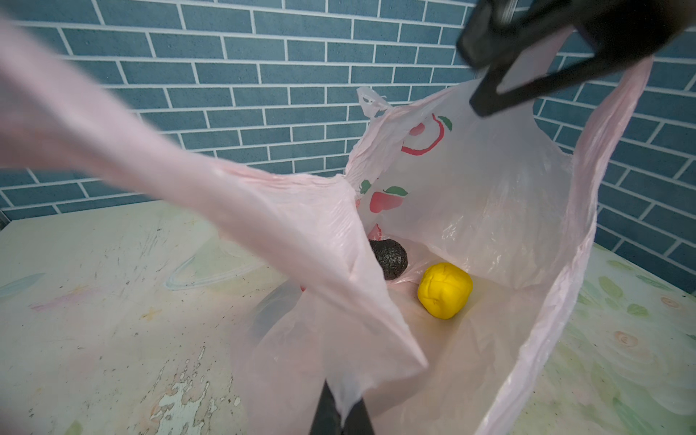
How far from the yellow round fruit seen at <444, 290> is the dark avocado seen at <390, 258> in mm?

Best guess: 82 millimetres.

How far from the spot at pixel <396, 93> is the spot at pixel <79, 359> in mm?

Best guess: 798 millimetres.

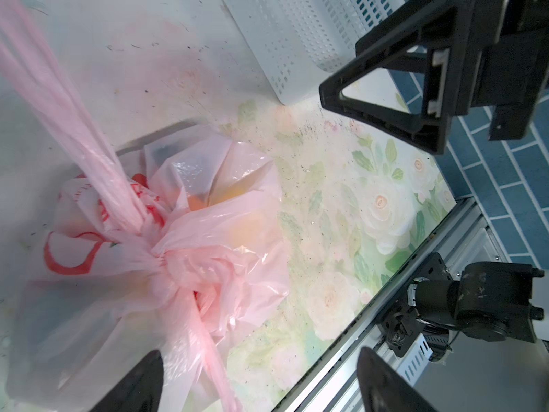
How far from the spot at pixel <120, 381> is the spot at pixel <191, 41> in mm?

Best guess: 378 millimetres.

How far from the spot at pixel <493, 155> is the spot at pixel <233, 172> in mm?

Best guess: 589 millimetres.

